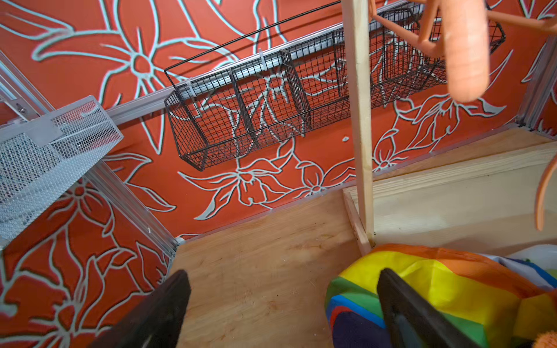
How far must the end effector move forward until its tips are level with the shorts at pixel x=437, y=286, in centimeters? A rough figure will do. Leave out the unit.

9

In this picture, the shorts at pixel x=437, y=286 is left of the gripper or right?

right

